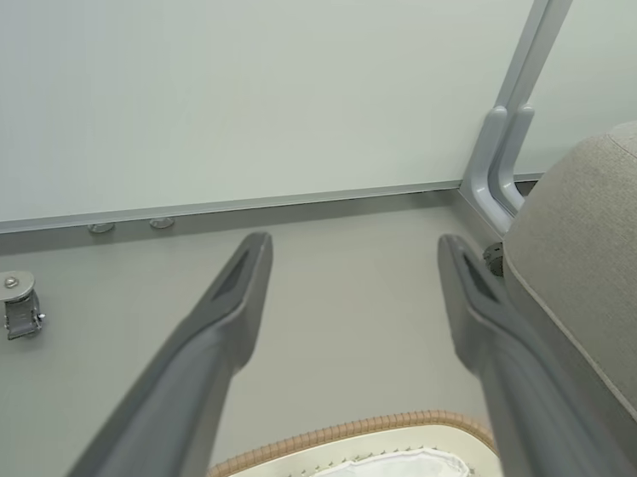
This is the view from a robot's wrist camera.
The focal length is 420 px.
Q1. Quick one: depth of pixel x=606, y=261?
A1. Approx. 430 mm

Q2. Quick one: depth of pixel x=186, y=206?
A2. Approx. 650 mm

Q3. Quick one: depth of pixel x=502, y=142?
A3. Approx. 758 mm

